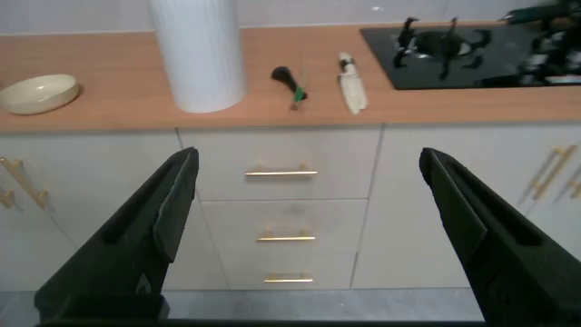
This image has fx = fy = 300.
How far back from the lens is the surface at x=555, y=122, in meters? 0.515
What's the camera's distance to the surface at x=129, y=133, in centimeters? 53.4
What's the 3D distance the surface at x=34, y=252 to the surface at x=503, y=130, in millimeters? 1179
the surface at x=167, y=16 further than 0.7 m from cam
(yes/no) no
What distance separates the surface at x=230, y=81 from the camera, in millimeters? 504
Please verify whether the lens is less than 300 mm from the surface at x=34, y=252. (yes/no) no
